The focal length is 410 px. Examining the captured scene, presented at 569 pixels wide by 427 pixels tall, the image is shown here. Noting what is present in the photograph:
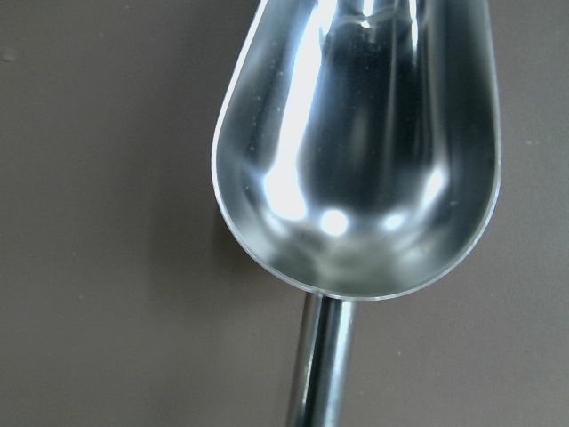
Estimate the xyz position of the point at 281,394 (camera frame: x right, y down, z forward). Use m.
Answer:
(-0.002, 0.084, 0.190)

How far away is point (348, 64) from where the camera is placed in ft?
0.525

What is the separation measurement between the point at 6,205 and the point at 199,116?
0.102 meters

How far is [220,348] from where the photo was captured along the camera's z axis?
190 millimetres

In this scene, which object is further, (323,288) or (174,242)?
(174,242)

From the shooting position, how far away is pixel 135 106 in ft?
0.610

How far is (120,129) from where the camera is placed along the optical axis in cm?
18.7

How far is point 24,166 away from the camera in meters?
0.192

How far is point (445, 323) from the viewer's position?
7.18 inches

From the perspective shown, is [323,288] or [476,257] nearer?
[323,288]

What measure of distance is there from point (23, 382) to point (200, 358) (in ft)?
0.292

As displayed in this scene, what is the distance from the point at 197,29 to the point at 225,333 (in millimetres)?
137

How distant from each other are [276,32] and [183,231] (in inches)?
3.71

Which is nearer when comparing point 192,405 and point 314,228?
point 314,228

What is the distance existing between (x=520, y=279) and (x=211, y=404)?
5.93 inches

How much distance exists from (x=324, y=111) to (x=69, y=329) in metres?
0.155

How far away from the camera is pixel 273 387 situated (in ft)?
0.622

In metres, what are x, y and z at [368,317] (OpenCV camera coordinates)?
(0.037, 0.047, 0.185)

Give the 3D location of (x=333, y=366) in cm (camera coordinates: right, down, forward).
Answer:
(1.8, 5.7, 15.2)

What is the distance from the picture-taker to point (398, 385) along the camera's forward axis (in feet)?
0.609

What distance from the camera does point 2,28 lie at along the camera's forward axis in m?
0.188
